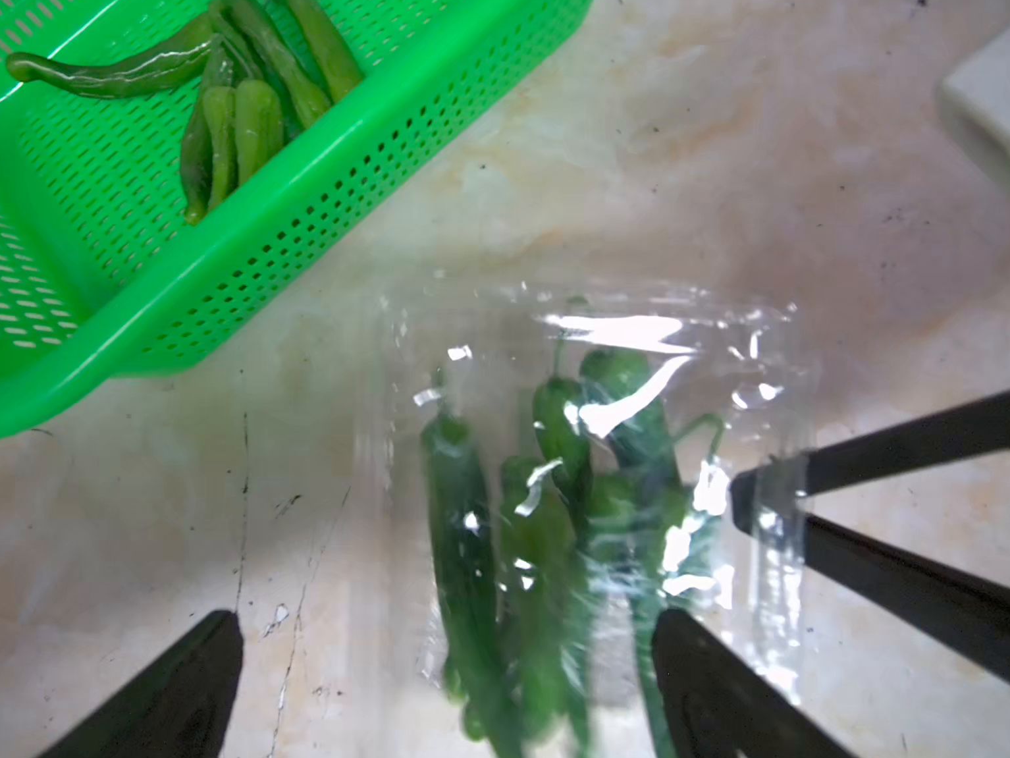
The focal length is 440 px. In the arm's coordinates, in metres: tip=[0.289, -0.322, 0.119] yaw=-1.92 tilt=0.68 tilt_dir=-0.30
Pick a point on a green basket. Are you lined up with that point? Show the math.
Green basket: pixel (12, 273)
Going straight down, the gripper lands at: (454, 553)
Error right in the picture ≈ -0.202 m
Error up in the picture ≈ 0.120 m
Picture right, in the arm's axes = (cos(yaw), sin(yaw)) = (cos(-1.92), sin(-1.92)) = (-0.342, -0.940)
Picture up, in the arm's axes = (-sin(yaw), cos(yaw)) = (0.940, -0.342)
Move = error right × picture right + error up × picture up = -0.202 × (-0.342, -0.940) + 0.120 × (0.940, -0.342) = (0.182, 0.149) m
Goal = tip + move = (0.289, -0.322) + (0.182, 0.149) = (0.471, -0.173) m
Distance to move = √(0.182² + 0.149²) = 0.235 m
Lined up (within 0.02 m)? 0.235 ≥ 0.02, so no
